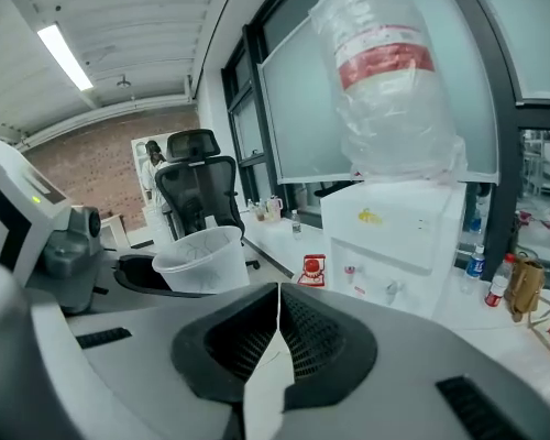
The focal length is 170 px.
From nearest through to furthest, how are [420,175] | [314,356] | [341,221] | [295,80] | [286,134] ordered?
[314,356] < [420,175] < [341,221] < [295,80] < [286,134]

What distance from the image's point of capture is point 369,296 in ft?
1.295

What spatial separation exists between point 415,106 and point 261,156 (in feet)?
5.629

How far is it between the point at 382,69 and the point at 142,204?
3.521 meters

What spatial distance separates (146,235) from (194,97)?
2.721 m

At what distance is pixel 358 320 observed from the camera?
6.3 cm

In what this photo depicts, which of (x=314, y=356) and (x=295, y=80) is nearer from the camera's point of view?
(x=314, y=356)

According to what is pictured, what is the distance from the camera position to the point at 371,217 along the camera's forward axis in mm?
285

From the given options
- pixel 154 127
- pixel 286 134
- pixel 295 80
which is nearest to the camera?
pixel 295 80

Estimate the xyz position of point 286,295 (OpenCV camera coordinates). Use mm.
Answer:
(7, 46, 96)

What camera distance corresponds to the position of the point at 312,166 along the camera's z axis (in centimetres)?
124.5

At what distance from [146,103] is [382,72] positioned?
3.555 metres

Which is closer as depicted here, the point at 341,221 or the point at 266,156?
the point at 341,221

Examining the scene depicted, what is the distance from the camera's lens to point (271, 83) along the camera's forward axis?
1270 millimetres

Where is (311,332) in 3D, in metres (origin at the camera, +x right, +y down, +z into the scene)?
(0.018, 0.059, 0.077)

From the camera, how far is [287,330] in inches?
3.82

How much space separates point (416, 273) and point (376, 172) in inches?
8.71

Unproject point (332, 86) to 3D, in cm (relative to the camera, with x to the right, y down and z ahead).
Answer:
(13.4, -31.3, 30.6)

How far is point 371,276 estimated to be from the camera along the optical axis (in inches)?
14.77

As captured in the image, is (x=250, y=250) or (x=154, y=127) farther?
(x=154, y=127)

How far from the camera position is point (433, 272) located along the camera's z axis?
8.36 inches

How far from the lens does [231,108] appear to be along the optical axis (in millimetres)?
1957

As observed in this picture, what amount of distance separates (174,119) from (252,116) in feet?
6.231
